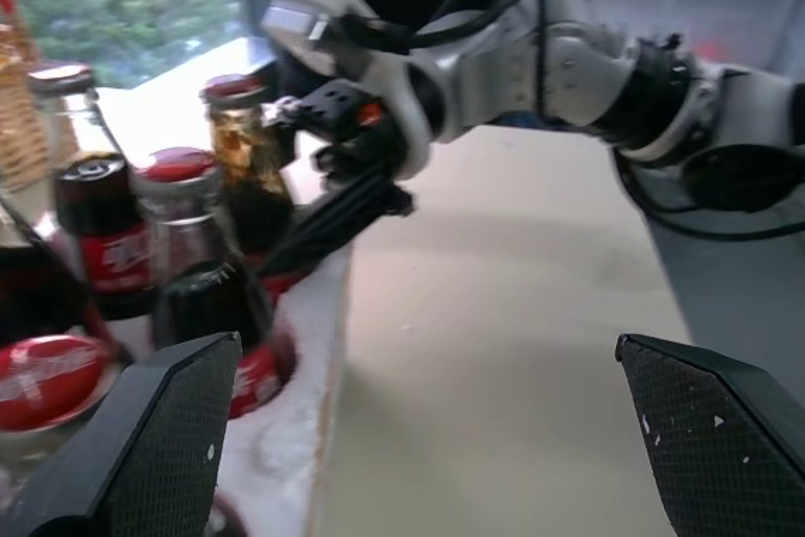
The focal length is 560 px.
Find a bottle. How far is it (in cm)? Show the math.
Pixel: (207, 292)
Opposite edges: (146, 164), (253, 410)
Span in pixels = sqrt((253 - 146)**2 + (410 - 164)**2) = 268 px
Real span ~ 9.3 cm
Distance = focal length * real span / span in pixels = 560 * 9.3 / 268 = 19.4 cm
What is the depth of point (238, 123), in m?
0.232
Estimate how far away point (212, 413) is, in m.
0.088
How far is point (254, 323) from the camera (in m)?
0.203
